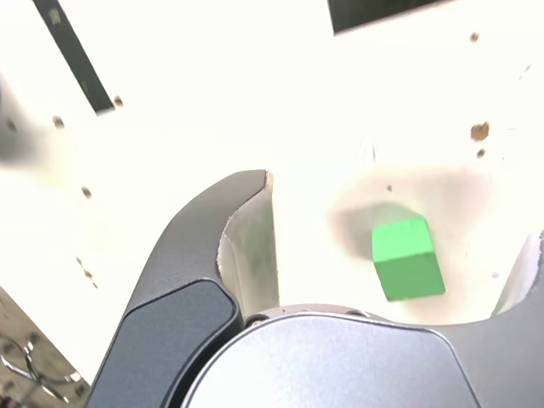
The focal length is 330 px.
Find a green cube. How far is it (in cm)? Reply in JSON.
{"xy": [403, 248], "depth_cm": 23.1}
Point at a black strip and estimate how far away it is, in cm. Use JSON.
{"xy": [53, 16], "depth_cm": 22.7}
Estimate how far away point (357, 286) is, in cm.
29.5
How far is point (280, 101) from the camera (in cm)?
22.4
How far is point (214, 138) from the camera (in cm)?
24.9
